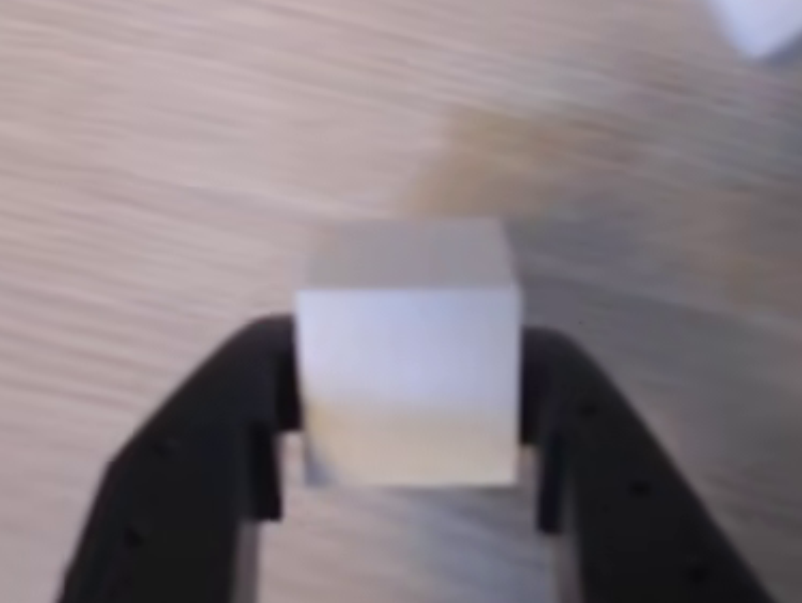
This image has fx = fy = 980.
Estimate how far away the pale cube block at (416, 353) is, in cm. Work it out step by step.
True span ≈ 2.7 cm
Opposite edges: (296, 353), (520, 353)
Span in pixels = 520 - 296 = 224 px
Distance = focal length · true span / span in pixels = 980 · 2.7 / 224 = 11.8 cm
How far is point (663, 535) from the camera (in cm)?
8.9
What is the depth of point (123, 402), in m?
0.204
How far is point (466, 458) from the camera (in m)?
0.123
